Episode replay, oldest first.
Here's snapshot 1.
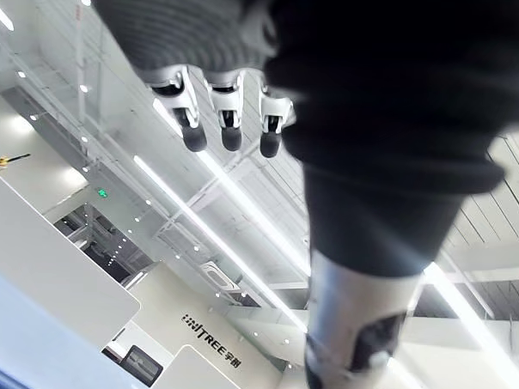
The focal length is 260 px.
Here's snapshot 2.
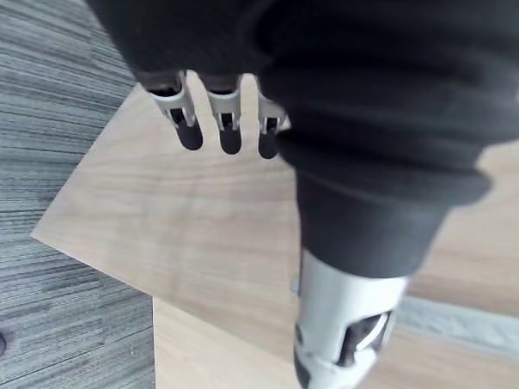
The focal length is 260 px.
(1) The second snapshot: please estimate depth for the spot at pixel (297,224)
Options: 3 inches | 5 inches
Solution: 5 inches
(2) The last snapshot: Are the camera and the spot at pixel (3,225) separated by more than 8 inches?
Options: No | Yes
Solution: Yes
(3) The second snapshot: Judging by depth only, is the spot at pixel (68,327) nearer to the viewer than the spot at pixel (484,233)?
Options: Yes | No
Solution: No
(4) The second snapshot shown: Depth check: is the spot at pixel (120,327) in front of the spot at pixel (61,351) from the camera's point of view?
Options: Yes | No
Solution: No
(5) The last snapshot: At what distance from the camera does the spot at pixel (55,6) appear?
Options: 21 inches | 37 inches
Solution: 21 inches
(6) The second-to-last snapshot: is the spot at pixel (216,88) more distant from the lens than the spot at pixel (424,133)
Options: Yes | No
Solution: Yes
